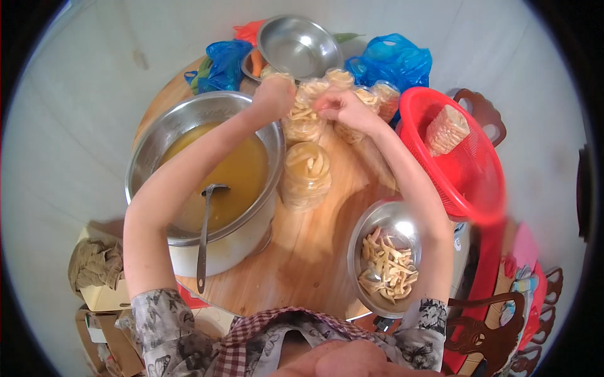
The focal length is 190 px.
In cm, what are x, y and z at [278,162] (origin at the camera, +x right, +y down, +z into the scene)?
(-3.1, -5.6, 35.3)

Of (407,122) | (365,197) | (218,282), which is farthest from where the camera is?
(365,197)

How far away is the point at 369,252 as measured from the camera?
42.4cm

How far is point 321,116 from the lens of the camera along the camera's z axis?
359mm

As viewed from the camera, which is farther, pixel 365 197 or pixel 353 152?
pixel 353 152

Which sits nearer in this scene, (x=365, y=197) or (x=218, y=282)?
(x=218, y=282)

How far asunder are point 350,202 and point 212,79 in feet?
1.928

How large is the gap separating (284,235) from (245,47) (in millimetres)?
696

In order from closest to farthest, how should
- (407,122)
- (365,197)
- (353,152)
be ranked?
(407,122) < (365,197) < (353,152)

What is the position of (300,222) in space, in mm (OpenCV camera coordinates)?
(12, 72, 462)

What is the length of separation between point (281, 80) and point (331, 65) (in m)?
0.416

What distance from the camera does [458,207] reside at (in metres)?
0.288

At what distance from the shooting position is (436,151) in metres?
0.482

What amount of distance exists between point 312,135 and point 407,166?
215 millimetres

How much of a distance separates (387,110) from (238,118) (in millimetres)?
447

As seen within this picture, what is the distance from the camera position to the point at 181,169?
21.5cm

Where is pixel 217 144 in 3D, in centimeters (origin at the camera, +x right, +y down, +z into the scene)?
(-10.8, -6.5, 24.5)

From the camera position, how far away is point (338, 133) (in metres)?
0.562

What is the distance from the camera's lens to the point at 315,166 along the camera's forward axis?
0.341 metres

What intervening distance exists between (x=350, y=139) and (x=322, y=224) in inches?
10.42

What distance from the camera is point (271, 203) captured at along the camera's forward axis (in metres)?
0.449

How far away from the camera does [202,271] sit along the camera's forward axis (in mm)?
245
